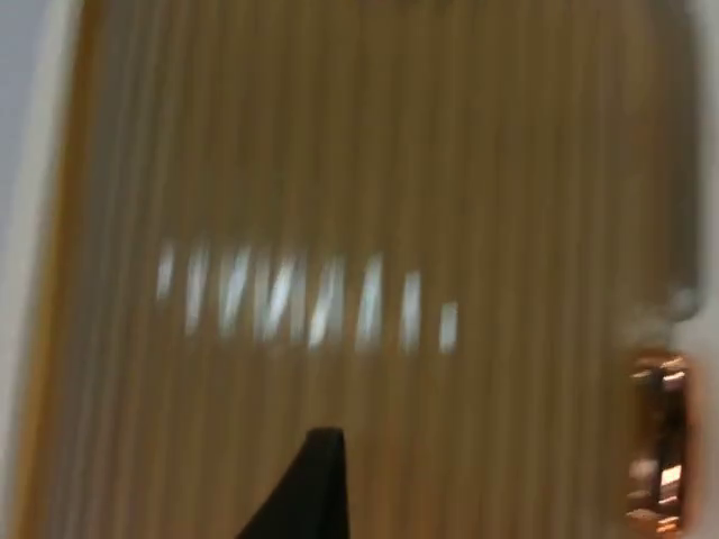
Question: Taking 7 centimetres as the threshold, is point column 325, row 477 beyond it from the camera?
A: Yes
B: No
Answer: A

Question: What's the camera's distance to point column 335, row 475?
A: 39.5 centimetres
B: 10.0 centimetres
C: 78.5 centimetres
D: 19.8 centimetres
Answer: B

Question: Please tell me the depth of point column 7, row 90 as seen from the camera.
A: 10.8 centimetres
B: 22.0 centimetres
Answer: B

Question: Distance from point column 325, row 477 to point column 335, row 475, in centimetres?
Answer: 0.3 centimetres

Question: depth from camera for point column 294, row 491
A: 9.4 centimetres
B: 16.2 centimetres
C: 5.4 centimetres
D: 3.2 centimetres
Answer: A

